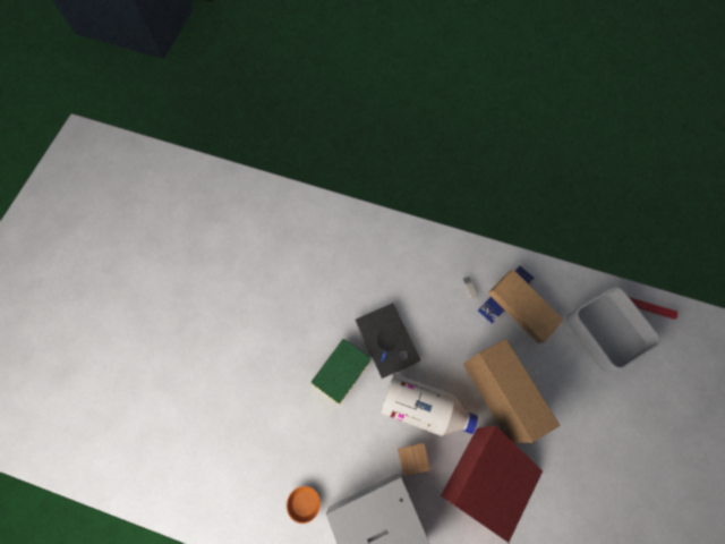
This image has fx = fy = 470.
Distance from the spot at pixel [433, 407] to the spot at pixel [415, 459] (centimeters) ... 8.2
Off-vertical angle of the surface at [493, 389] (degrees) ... 1
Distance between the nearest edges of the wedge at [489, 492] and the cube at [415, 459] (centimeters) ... 3.7
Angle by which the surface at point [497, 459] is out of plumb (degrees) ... 47
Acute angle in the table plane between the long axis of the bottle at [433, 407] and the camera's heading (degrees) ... 72
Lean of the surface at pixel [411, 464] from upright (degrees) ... 90
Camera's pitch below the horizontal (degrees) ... 70
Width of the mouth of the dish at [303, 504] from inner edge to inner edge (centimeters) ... 4.7
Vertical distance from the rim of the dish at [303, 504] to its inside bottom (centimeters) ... 1.3
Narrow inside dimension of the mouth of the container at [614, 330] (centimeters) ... 9.3
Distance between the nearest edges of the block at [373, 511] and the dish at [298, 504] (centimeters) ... 1.2
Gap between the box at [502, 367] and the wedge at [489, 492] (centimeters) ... 0.8
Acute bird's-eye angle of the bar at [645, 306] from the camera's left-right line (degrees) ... 18
